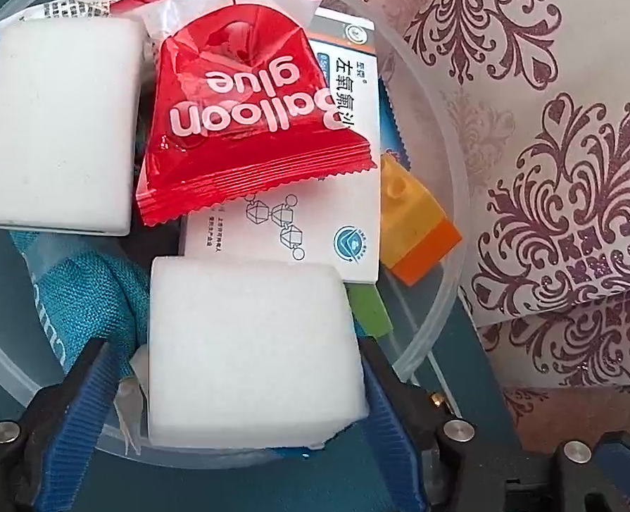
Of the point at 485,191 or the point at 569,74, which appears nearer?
the point at 569,74

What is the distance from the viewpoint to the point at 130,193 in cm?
9.8

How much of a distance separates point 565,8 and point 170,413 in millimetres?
202

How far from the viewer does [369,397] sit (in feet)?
0.333

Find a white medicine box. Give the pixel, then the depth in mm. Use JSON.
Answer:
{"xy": [345, 229], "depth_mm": 136}

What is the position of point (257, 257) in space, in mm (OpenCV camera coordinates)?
(-17, 0, 124)

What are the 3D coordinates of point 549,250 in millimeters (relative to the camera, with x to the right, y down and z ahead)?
(98, -1, 161)

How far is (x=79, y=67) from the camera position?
0.311ft

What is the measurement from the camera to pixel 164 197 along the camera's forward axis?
0.322 ft

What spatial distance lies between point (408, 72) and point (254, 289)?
145 millimetres

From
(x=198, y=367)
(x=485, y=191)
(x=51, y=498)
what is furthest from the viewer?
(x=485, y=191)

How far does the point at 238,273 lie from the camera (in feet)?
0.344

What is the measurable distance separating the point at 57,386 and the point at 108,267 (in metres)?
0.044

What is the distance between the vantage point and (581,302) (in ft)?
0.537

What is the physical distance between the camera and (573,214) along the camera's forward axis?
147mm

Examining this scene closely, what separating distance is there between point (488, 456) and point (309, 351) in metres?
0.048

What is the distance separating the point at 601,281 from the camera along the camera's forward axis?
144mm

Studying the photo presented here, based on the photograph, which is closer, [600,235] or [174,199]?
[174,199]
